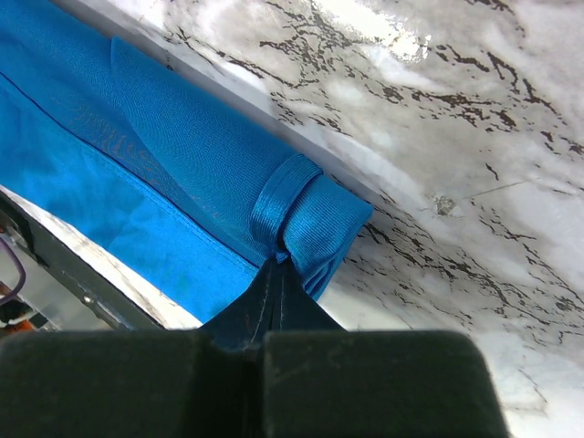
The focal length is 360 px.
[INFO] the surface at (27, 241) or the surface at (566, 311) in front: the surface at (566, 311)
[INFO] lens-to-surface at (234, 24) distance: 98 mm
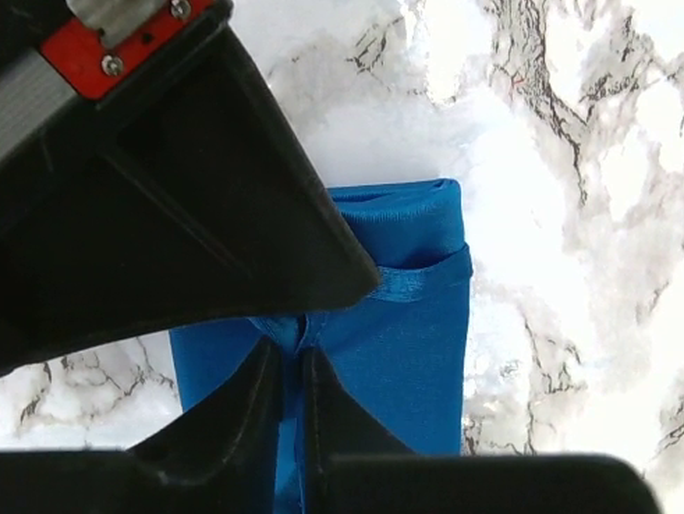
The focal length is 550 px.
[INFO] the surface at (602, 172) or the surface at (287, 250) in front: the surface at (287, 250)
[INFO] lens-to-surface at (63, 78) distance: 60 mm
